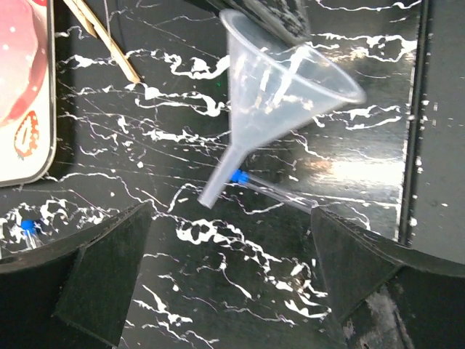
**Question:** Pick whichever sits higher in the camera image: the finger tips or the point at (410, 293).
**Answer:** the finger tips

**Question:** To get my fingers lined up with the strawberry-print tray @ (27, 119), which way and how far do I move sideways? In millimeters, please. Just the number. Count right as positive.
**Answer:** -263

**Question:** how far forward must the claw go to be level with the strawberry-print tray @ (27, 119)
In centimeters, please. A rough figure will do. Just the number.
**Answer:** 21

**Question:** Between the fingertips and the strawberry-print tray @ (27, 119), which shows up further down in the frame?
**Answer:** the fingertips

